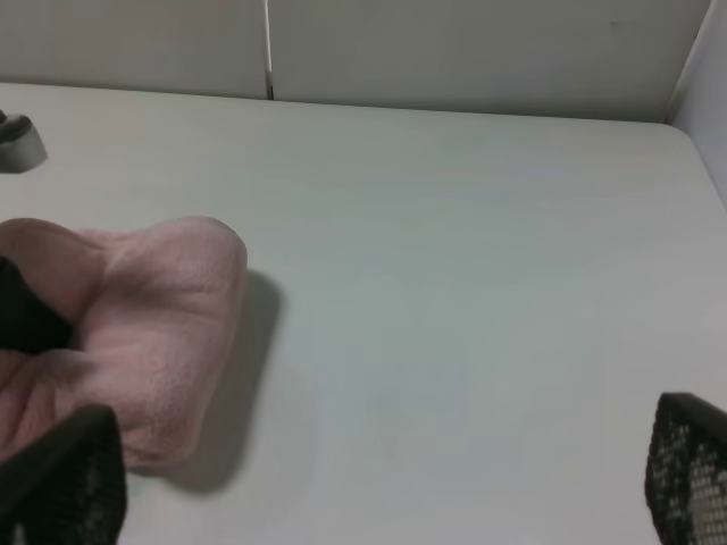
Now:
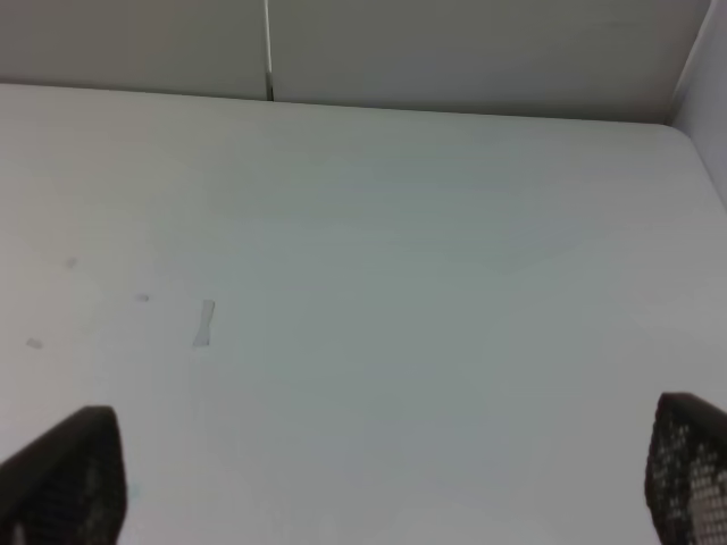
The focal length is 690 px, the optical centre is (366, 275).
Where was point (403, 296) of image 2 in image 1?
[404, 297]
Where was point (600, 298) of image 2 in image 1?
[601, 298]
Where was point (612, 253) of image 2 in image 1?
[613, 253]
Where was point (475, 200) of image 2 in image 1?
[475, 200]
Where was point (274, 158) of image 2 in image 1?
[274, 157]
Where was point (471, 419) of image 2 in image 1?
[473, 420]
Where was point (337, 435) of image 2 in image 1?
[339, 436]
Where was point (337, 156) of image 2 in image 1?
[337, 155]
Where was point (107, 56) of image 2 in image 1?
[106, 54]
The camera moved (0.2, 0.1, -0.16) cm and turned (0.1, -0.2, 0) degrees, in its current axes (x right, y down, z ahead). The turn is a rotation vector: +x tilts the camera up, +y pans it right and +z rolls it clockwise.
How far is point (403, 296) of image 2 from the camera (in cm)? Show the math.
Same point in image 1: (404, 297)
Lens distortion: small
Corrected for the turn = (404, 297) rotated by (-0.1, 0.2, 0) degrees = (406, 298)
Shift in x = 406 - 403 = 3 px, too small to triangulate
Estimated depth ≈ 51.4 cm
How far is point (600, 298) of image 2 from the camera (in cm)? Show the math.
Same point in image 1: (601, 298)
Lens distortion: small
Corrected for the turn = (601, 298) rotated by (-0.1, 0.2, 0) degrees = (604, 299)
Shift in x = 604 - 600 = 4 px, too small to triangulate
Estimated depth ≈ 52.9 cm
